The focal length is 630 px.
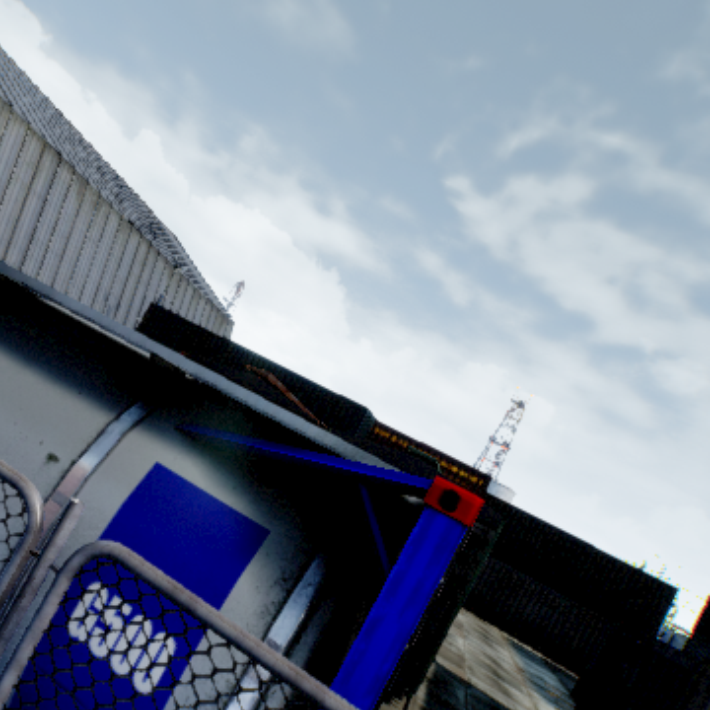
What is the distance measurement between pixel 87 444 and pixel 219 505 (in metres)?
0.87

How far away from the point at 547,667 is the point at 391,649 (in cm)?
2910

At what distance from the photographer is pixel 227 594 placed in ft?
9.68

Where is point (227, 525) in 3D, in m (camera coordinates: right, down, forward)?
(-0.67, 0.88, 3.14)

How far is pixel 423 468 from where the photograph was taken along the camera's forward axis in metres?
11.1

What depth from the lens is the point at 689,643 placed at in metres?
28.6

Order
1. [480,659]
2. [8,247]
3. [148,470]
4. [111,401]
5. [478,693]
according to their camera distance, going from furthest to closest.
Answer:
[8,247]
[480,659]
[478,693]
[111,401]
[148,470]

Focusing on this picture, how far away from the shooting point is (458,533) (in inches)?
111

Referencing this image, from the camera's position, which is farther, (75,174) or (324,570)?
(75,174)

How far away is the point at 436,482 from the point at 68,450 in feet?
6.65

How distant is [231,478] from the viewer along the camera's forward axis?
10.9 feet

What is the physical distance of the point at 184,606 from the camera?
2136 mm

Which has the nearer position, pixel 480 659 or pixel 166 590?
pixel 166 590

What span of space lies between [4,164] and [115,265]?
11811 millimetres

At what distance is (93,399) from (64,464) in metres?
0.46

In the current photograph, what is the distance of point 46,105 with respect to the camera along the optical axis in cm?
4171

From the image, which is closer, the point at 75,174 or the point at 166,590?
the point at 166,590

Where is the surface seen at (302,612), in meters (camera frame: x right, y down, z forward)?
(-0.26, 1.22, 2.92)

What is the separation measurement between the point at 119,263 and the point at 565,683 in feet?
116

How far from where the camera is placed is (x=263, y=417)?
3960 mm

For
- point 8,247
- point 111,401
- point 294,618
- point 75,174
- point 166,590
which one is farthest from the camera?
point 75,174

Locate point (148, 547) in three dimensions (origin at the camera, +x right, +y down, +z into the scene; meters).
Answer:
(-1.07, 0.99, 3.06)

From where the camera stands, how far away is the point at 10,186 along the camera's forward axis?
31.4 m
